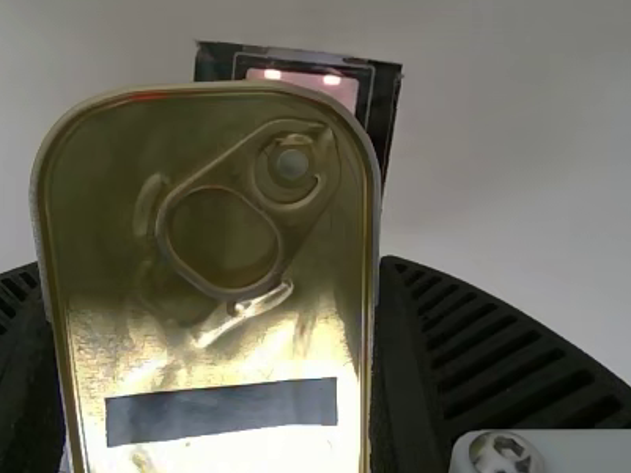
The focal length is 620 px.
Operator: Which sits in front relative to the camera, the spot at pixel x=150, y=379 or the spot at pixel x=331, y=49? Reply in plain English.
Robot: The spot at pixel x=150, y=379 is closest.
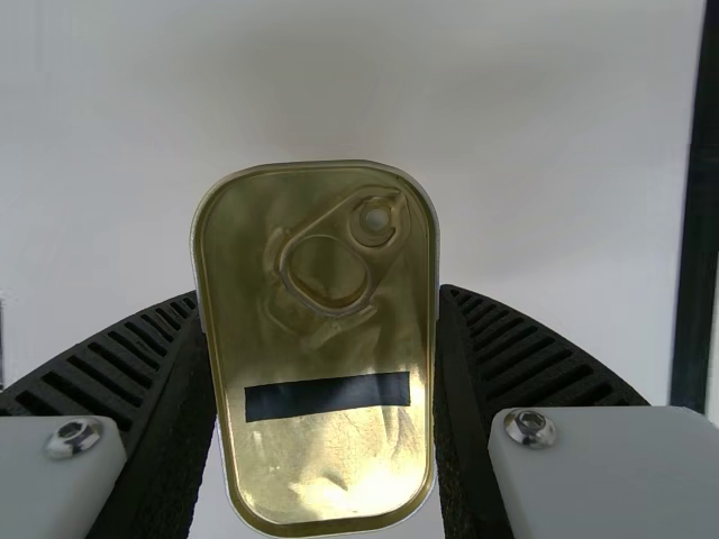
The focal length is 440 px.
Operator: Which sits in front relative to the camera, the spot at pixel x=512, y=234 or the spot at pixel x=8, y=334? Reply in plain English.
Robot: The spot at pixel x=512, y=234 is closest.
